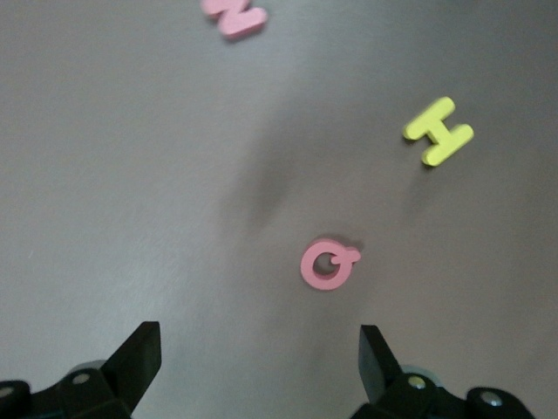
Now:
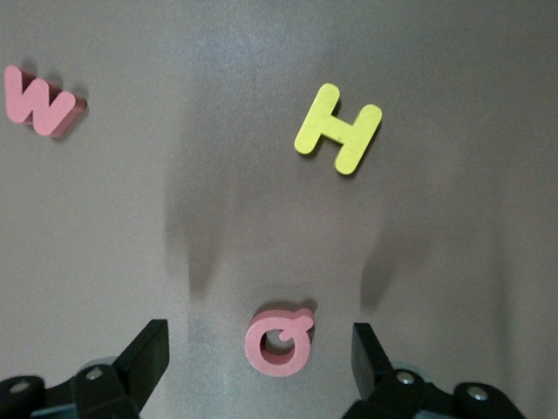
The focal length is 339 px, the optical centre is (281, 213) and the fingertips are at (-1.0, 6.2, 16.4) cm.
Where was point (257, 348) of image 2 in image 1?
[311, 262]
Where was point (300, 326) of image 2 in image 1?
[349, 257]
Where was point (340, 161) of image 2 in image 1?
[430, 155]
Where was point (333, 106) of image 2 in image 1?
[444, 114]
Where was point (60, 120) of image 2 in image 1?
[243, 27]
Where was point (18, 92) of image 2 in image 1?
out of view
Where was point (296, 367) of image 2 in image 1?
[334, 286]
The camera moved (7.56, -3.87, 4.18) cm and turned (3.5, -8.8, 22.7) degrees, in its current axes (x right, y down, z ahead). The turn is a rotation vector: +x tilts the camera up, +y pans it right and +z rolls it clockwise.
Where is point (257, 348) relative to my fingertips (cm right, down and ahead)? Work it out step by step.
Same point in image 1: (311, 262)
Lens distortion: small
With the camera's turn undone = (311, 262) rotated by (-3.5, 8.8, -22.7) degrees = (385, 258)
Shift in x = 385 − 257 = 128 px
Pixels from centre = 385 − 281 = 104 px
Depth = (focal length × move right − pixels from centre × move ahead) / shift = (339 × 7.56 − 104 × 4.18) / 128 = (2562.84 − 434.72) / 128 = 2128.12 / 128 = 16.6 cm
Right of the camera = (x − centre x) × depth / focal length = (257 − 281) × 16.6 / 339 = -1.2 cm
Down from the camera = (y − centre y) × depth / focal length = (348 − 213) × 16.6 / 339 = 6.6 cm
From the fingertips = (right, down, depth) − fingertips = (-1.2, 6.6, 16.6) − (-1.0, 6.2, 16.4) = (-0.2, 0.4, 0.2) cm
Is that point where the fingertips would close? yes
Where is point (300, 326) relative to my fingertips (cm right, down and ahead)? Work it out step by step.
Same point in image 1: (349, 257)
Lens distortion: small
With the camera's turn undone = (349, 257) rotated by (-3.5, 8.8, -22.7) degrees = (422, 238)
Shift in x = 422 − 300 = 122 px
Pixels from centre = 422 − 281 = 141 px
Depth = (focal length × move right − pixels from centre × move ahead) / shift = (339 × 7.56 − 141 × 4.18) / 122 = (2562.84 − 589.38) / 122 = 1973.46 / 122 = 16.2 cm
Right of the camera = (x − centre x) × depth / focal length = (300 − 281) × 16.2 / 339 = 0.9 cm
Down from the camera = (y − centre y) × depth / focal length = (326 − 213) × 16.2 / 339 = 5.4 cm
From the fingertips = (right, down, depth) − fingertips = (0.9, 5.4, 16.2) − (-1.0, 6.2, 16.4) = (1.9, -0.8, -0.2) cm
Is that point where the fingertips would close? yes
